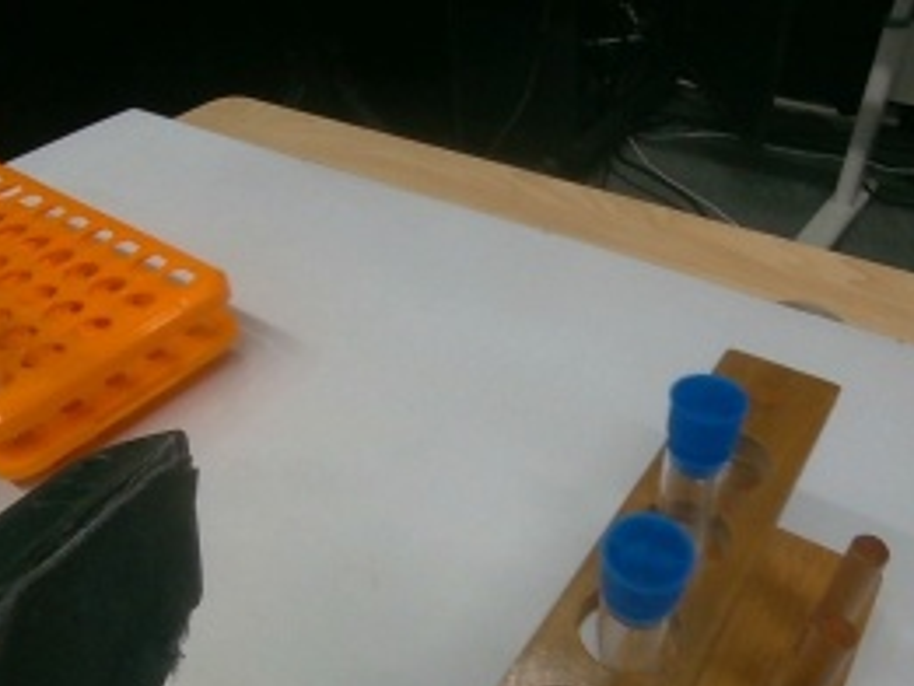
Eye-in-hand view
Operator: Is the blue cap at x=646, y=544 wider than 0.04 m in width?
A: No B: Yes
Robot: A
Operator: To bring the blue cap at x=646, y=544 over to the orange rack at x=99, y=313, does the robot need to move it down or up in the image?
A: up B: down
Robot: A
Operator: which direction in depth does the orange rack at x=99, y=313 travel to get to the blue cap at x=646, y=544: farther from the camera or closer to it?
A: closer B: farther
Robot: A
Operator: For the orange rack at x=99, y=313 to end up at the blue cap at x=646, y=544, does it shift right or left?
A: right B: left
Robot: A
